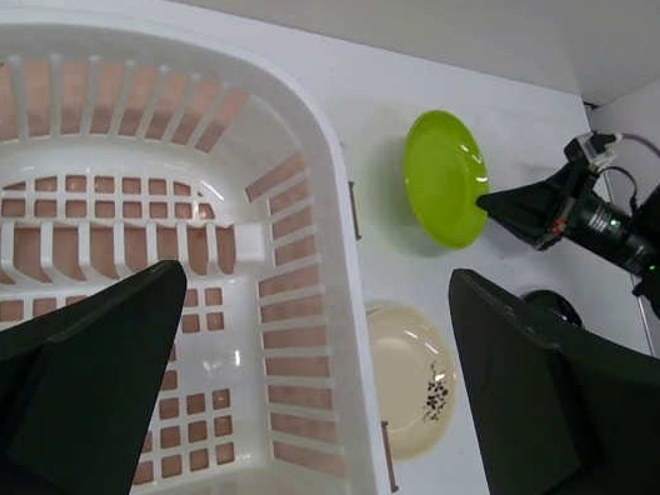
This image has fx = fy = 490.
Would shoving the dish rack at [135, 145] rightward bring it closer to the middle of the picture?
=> Yes.
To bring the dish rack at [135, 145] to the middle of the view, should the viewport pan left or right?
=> Left.
